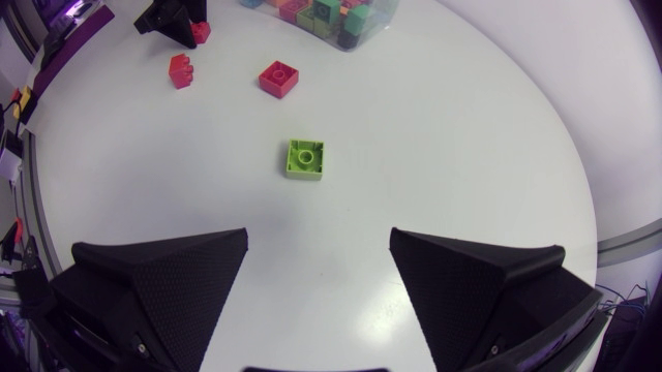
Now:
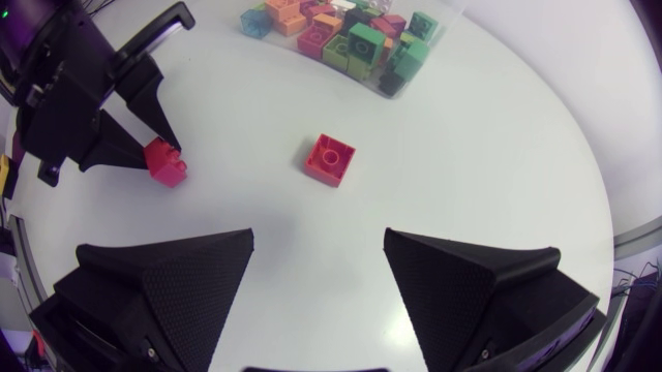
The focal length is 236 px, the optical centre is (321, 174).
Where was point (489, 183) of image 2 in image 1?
[432, 127]
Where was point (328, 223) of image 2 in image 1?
[271, 126]
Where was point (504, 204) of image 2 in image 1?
[447, 149]
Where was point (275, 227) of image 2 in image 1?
[231, 125]
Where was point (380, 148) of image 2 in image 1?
[326, 83]
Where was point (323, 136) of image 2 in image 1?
[279, 65]
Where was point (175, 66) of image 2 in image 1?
hidden
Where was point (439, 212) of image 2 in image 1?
[371, 135]
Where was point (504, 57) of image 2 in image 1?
[481, 45]
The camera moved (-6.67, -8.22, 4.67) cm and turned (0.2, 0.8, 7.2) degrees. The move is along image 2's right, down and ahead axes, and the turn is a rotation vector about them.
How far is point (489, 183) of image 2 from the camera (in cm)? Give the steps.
Same point in image 1: (432, 127)
Lens distortion: too large to triangulate
Estimated depth: about 21.7 cm
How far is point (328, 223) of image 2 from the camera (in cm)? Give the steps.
Same point in image 1: (271, 126)
Lens distortion: small
Without the rotation = (271, 126) rotated by (-0.2, -0.8, -7.2) degrees = (262, 134)
Shift in y = 134 - 223 = -89 px
Pixels from centre = 134 - 174 = -40 px
Depth = (focal length * move down - pixels from centre * move ahead) / shift = (236 * (-8.22) - (-40) * 4.67) / (-89) = (-1939.92 - (-186.8)) / (-89) = -1753.12 / (-89) = 19.7 cm
